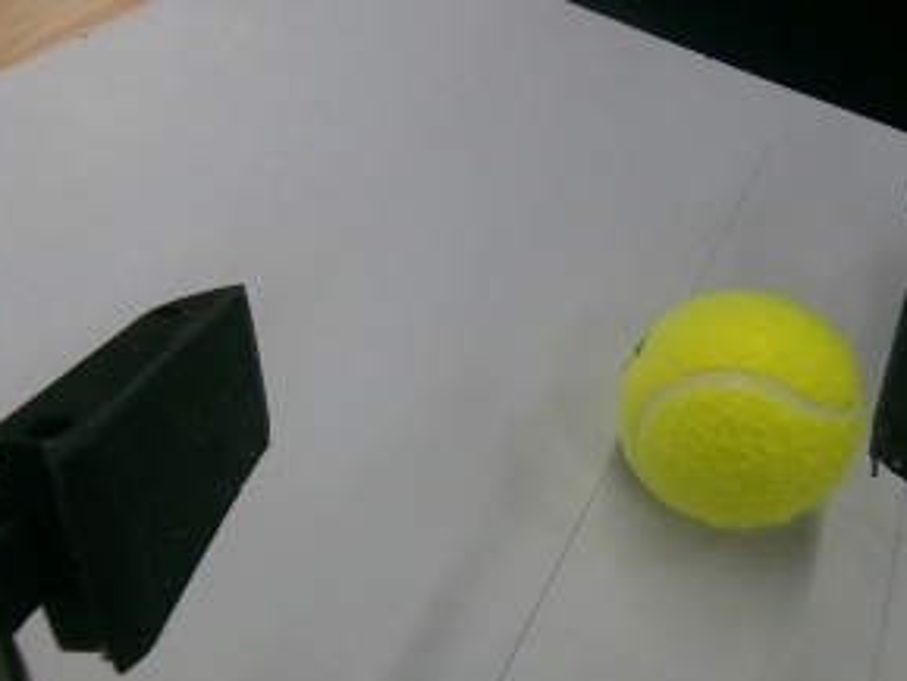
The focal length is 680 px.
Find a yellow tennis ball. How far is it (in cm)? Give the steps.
Position in the image: (742, 400)
Edges: (619, 409), (861, 409)
Apparent size = 861 − 619 = 242 px
Physical size ≈ 6.2 cm
Depth = focal length × physical size / apparent size = 680 × 6.2 / 242 = 17.4 cm
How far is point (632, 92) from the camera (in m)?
0.356
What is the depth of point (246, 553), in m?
0.183
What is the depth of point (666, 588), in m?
0.196
